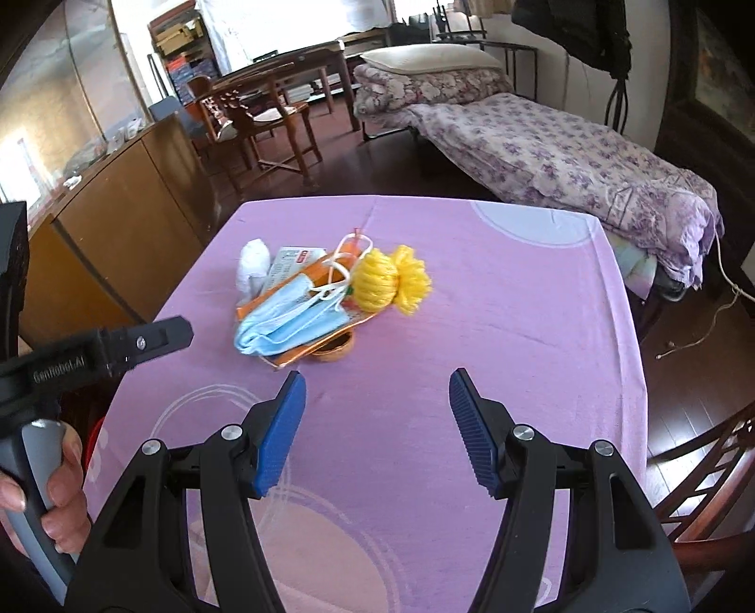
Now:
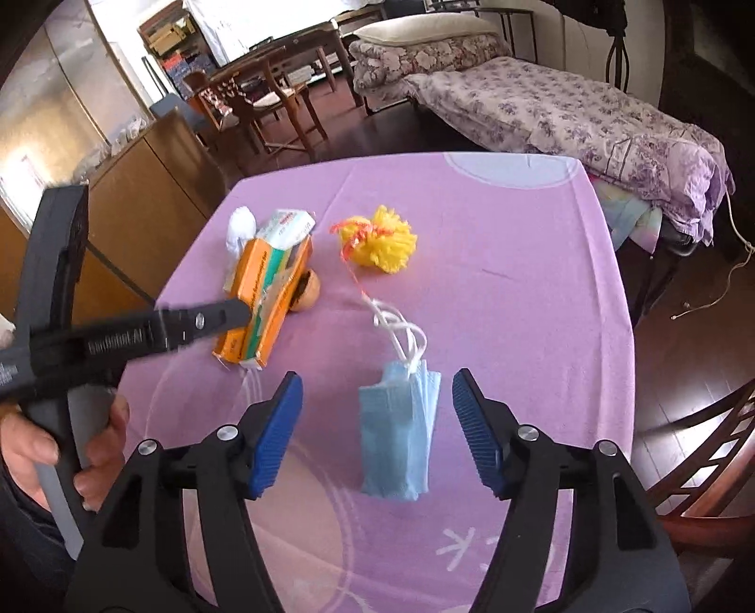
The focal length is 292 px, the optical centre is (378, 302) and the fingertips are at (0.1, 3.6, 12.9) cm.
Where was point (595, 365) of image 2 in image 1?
[616, 423]
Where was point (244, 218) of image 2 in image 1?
[257, 254]
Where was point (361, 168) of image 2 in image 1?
[383, 208]
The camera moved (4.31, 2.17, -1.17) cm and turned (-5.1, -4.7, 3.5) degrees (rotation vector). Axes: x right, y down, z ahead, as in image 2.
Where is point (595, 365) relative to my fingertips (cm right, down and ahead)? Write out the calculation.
In image 1: (616, 423)
Lens distortion: too large to triangulate
Estimated depth ~ 13.8 cm
Right of the camera ~ 13.2 cm
Down from the camera ~ 3.9 cm
Offset = (right, down, depth) - fingertips = (13.2, 3.9, 13.8) - (0.1, 3.6, 12.9) = (13.1, 0.3, 0.9) cm
Between the fingers? no
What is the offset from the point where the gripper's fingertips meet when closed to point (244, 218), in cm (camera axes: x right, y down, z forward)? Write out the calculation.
In image 1: (257, 254)
Lens distortion: too large to triangulate
Estimated depth ~ 25.9 cm
Right of the camera ~ -13.3 cm
Down from the camera ~ -8.3 cm
Offset = (right, down, depth) - fingertips = (-13.3, -8.3, 25.9) - (0.1, 3.6, 12.9) = (-13.4, -11.9, 13.0) cm
Between the fingers? no
